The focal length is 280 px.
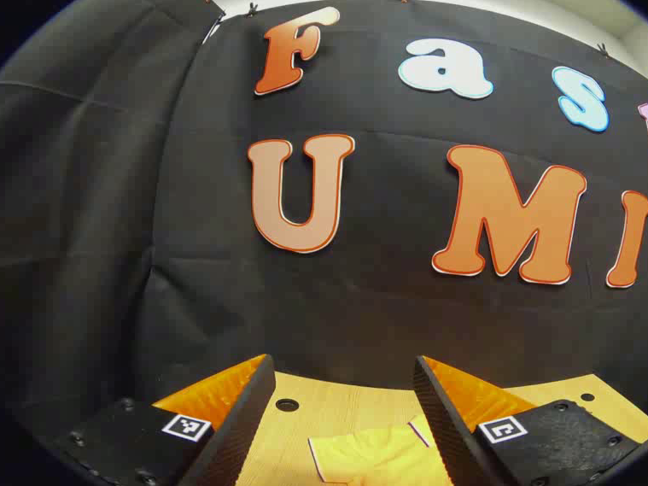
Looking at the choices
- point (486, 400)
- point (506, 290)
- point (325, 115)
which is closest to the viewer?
point (486, 400)

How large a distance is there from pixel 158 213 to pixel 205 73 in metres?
0.514

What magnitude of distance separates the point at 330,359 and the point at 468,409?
2.062 ft

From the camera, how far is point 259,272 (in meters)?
0.687

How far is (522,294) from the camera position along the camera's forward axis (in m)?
0.469

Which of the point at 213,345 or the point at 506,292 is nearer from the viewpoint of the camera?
the point at 506,292

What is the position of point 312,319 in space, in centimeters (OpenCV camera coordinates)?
(-3.2, 21.7, 65.5)

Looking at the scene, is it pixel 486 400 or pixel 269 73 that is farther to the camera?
pixel 269 73

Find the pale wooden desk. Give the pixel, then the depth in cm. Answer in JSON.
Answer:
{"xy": [329, 412], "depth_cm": 49.8}

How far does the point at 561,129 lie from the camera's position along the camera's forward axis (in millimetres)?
395

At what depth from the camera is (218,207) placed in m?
0.683

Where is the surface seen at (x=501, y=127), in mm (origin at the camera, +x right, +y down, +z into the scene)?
(382, -292, 454)

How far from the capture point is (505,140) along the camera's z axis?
0.455 m

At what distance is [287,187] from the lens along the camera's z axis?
646 millimetres

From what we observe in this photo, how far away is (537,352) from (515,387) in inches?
5.63

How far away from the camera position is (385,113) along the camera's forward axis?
0.545 meters

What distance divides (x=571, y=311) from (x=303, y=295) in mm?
668

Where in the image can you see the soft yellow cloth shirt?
(390,477)

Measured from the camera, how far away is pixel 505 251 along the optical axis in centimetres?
47.3
